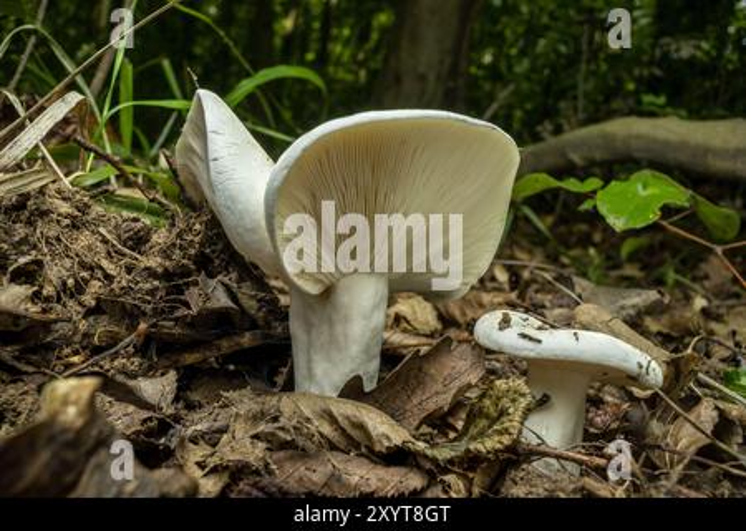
Which is nearer to the camera, would you say: the mushroom stem at 339,334 or the brown leaf at 339,477?
=> brown leaf
Looking at this photo, what's the depth of the small white mushroom at 372,189 (cm)? Leave out the unit.
=> 39.0
Depth reading at the mushroom edge with soil at 564,370 (cm)? Leave out the unit.
=> 37.9
Looking at this photo, what's the depth of pixel 241,307 (cm)? Leave out the unit.
=> 42.5
What's the length of the vector from the mushroom edge with soil at 564,370 to the small white mushroom at 372,189 (cm)? Leave out the unit.
=> 8.0
